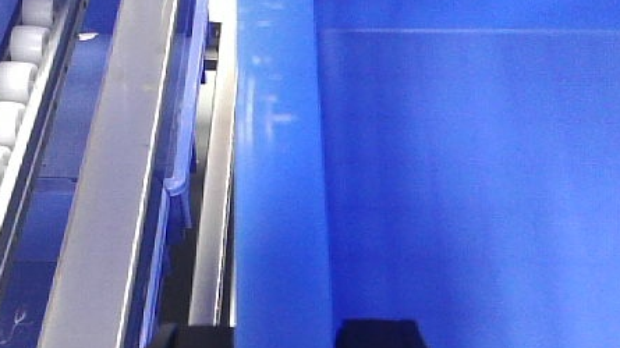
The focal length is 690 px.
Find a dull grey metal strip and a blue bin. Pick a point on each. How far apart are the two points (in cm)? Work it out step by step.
Dull grey metal strip: at (88, 311), depth ≈ 31.2 cm
Blue bin: at (488, 53), depth ≈ 32.1 cm
Gap across the image ≈ 21.6 cm
Depth gap = 32.1 - 31.2 = 0.9 cm
Distance = √(gap across the image² + depth gap²) = √(21.6² + 0.9²) = 21.6 cm
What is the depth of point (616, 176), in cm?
29.7
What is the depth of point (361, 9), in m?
0.314
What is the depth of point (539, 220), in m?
0.288
